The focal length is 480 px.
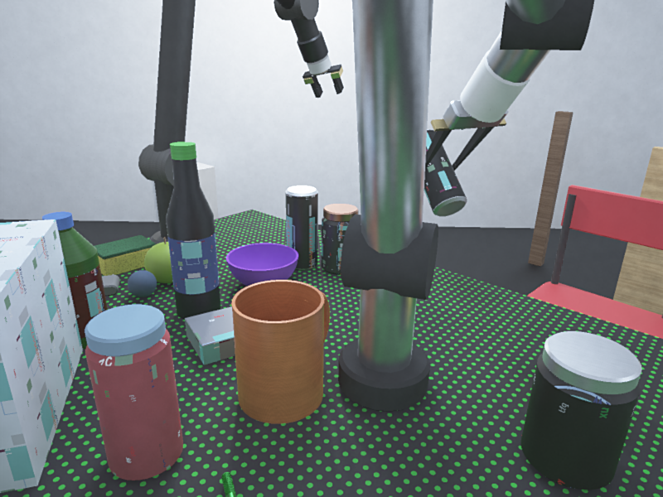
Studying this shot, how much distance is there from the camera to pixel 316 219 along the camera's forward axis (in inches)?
30.84

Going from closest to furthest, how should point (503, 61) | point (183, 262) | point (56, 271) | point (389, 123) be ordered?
1. point (389, 123)
2. point (56, 271)
3. point (503, 61)
4. point (183, 262)

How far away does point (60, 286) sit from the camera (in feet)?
1.665

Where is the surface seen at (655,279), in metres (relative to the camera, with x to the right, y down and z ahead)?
(1.667, 0.160, 2.462)

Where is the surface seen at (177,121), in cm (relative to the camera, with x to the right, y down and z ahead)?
(-24.9, -20.6, 77.7)

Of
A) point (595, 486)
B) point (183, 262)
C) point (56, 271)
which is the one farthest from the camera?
point (183, 262)

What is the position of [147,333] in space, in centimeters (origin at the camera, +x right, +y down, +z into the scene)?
(-13.8, 6.4, 36.0)

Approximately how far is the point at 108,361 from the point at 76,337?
23.9cm

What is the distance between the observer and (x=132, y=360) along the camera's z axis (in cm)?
35.7

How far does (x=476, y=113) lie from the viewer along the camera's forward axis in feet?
1.955

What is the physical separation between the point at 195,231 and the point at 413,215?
304mm

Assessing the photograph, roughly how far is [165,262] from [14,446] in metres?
0.365

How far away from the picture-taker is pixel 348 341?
0.603 metres

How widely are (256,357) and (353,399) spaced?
118 millimetres

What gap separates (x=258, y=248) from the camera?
790 mm

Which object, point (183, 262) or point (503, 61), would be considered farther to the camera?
point (183, 262)

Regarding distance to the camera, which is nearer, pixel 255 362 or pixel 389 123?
pixel 389 123

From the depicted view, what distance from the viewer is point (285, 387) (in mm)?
451

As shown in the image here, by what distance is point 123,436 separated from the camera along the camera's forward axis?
37.7 cm

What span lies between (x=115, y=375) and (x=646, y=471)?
45.1 centimetres

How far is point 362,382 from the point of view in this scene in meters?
0.477

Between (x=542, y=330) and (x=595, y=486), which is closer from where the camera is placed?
(x=595, y=486)

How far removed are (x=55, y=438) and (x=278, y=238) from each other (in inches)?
22.06
